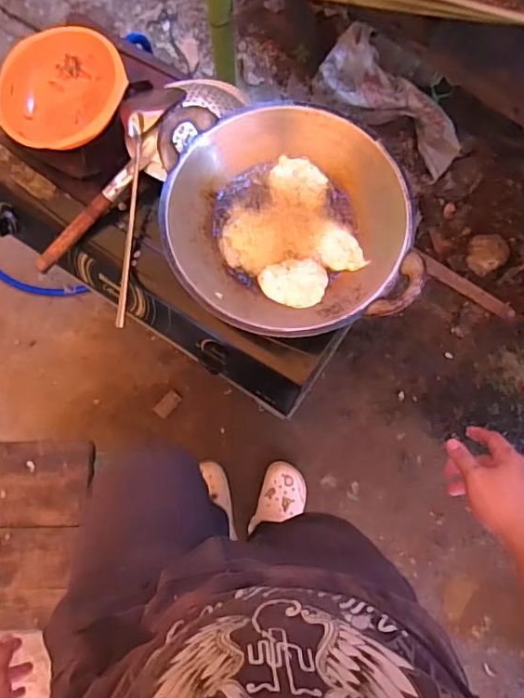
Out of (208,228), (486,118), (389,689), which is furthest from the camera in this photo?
(486,118)

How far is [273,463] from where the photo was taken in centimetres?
131.8

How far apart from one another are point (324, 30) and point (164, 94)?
79.6 centimetres

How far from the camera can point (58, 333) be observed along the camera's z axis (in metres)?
1.43

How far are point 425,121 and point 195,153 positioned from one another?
2.562 feet

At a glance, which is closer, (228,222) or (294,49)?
(228,222)

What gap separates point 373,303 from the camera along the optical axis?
2.168ft

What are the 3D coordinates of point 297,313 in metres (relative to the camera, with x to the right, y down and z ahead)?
(0.048, -0.047, 0.693)

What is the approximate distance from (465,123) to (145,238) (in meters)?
0.97

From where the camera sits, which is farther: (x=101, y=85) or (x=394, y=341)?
(x=394, y=341)

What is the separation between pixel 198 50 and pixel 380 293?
3.659 ft

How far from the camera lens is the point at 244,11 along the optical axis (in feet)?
4.52

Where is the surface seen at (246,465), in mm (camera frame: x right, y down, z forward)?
(-39, 301, 1343)

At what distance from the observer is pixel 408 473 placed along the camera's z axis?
4.305 feet

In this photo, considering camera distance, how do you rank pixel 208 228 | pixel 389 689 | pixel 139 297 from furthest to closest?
1. pixel 139 297
2. pixel 208 228
3. pixel 389 689

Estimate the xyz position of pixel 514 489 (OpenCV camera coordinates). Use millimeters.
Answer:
(253, 141, 516)

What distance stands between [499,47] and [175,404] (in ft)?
3.50

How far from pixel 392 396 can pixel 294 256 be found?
28.47 inches

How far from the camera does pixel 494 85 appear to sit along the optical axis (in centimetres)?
109.7

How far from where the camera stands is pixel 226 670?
0.29 metres

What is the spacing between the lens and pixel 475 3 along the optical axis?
32.24 inches

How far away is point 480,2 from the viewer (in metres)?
0.81
